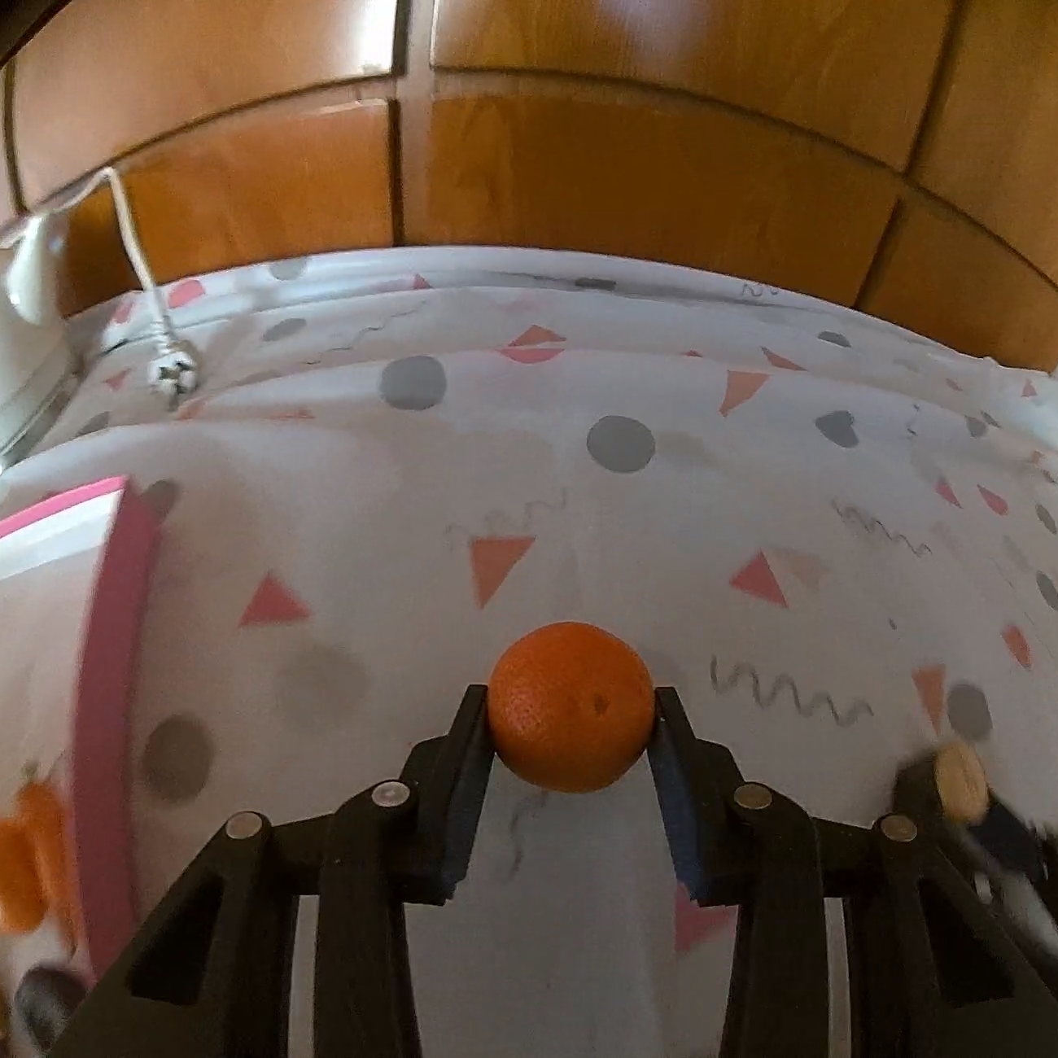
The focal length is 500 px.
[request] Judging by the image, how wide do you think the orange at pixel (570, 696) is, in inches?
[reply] 1.4
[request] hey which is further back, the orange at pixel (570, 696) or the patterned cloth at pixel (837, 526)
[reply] patterned cloth
